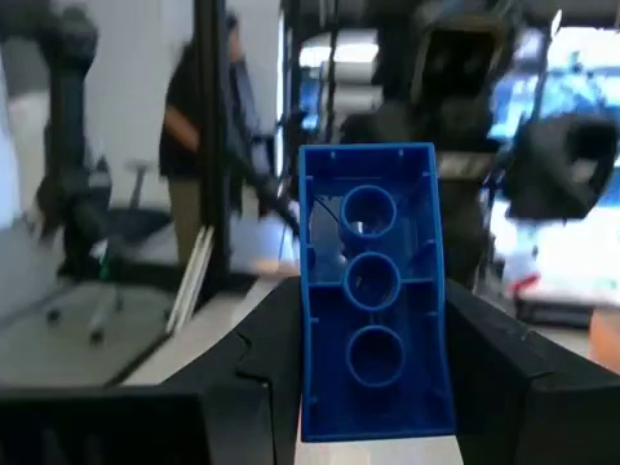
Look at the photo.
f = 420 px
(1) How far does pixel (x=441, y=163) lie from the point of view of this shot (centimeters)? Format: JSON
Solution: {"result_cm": 23.6}
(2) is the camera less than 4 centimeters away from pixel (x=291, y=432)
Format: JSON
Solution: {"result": false}
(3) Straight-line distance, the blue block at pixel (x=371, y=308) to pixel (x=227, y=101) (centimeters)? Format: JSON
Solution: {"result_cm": 55.4}
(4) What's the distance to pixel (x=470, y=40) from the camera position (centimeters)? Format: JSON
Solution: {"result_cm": 22.4}
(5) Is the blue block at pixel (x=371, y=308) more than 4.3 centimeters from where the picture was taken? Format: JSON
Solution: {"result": true}
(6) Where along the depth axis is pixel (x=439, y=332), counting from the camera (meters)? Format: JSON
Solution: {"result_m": 0.089}
